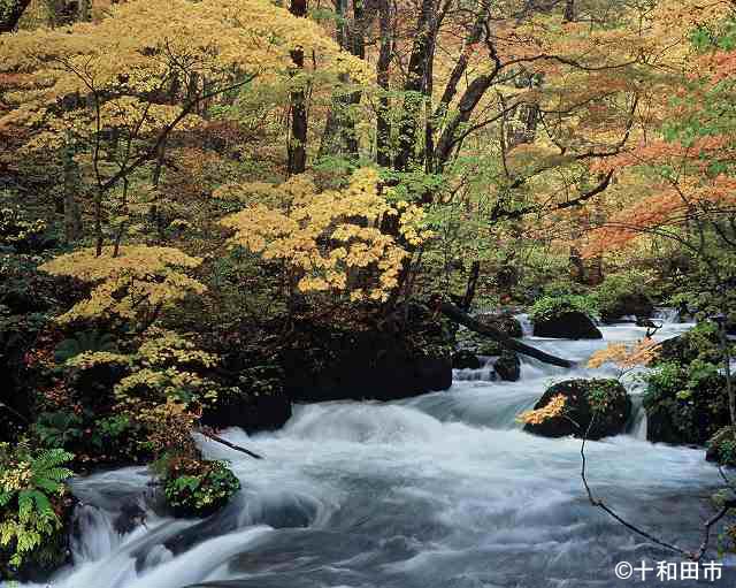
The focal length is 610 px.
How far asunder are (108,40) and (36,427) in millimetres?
4669

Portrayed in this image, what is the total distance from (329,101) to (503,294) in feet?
33.7

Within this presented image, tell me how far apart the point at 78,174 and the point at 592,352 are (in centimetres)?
1206

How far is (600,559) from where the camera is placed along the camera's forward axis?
21.3ft

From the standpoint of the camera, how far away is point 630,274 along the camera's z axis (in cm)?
1773

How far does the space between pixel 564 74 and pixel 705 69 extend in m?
3.51

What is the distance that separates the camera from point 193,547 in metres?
6.76

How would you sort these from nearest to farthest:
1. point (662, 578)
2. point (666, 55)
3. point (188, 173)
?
point (662, 578)
point (666, 55)
point (188, 173)

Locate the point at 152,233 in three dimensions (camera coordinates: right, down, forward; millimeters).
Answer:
(-4389, -1241, 12414)

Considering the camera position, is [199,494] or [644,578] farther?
[199,494]

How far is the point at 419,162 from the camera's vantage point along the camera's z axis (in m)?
12.1

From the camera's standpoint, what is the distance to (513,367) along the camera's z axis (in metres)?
13.3

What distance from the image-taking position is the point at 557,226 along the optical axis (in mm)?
16203

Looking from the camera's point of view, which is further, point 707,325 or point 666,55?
point 666,55

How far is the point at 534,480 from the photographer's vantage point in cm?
863

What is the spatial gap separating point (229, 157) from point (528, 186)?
737 centimetres

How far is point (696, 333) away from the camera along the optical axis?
9.45m

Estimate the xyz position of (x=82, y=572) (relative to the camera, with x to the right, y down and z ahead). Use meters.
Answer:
(-2.95, 2.87, 6.29)

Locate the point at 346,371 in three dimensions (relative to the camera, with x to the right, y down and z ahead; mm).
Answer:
(-414, 1498, 11859)

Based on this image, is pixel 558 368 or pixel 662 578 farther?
pixel 558 368

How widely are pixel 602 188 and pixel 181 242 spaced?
9.02m

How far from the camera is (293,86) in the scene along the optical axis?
10.2 metres

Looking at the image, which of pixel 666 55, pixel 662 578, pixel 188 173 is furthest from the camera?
pixel 188 173
